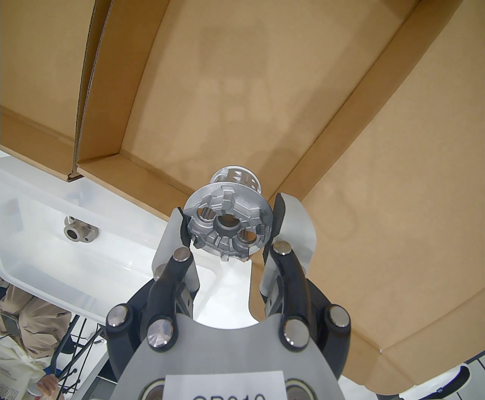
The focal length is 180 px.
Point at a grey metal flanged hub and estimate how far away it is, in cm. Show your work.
Pixel: (231, 218)
Edge pixels: (191, 233), (265, 200)
Size in pixels = √((265 − 191)² + (233 − 200)²) = 81 px
Physical size ≈ 4.8 cm
Distance = focal length × physical size / size in pixels = 180 × 4.8 / 81 = 10.7 cm
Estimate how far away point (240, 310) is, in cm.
35.8
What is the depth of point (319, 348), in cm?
6.4
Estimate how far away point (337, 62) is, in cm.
16.9
